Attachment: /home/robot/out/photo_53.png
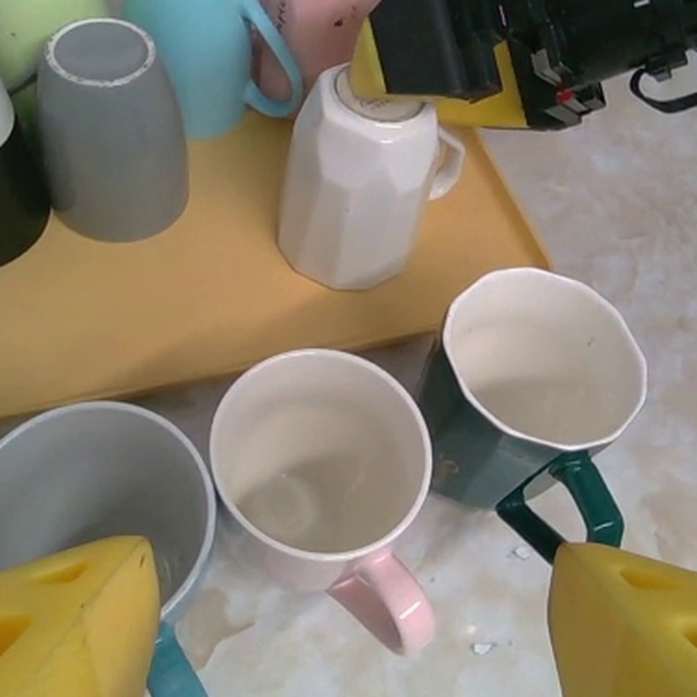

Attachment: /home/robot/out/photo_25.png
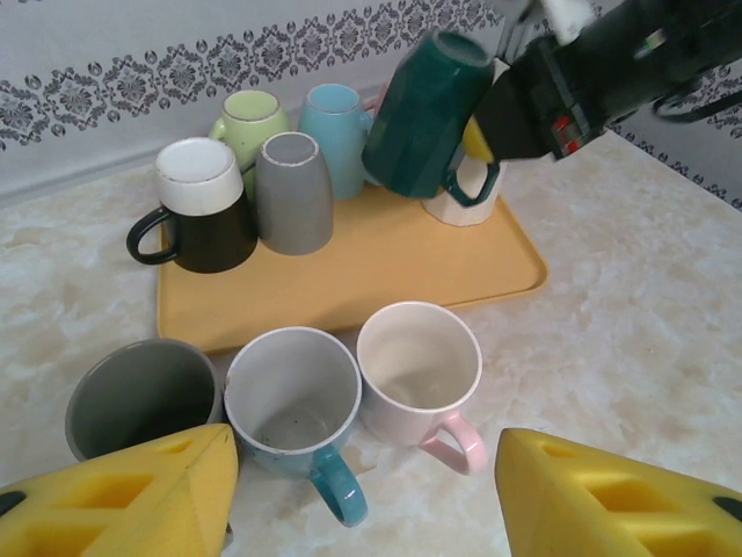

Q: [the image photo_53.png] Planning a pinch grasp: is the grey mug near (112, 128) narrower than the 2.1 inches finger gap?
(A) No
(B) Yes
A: (A) No
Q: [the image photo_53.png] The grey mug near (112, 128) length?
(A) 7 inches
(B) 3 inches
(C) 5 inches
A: (C) 5 inches
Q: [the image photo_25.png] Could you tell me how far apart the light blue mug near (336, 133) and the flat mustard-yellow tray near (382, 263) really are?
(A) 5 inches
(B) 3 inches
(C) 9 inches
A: (A) 5 inches
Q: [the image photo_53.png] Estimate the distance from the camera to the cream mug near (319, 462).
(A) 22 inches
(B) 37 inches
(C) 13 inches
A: (C) 13 inches
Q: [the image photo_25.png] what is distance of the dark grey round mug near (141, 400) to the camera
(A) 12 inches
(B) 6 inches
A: (A) 12 inches
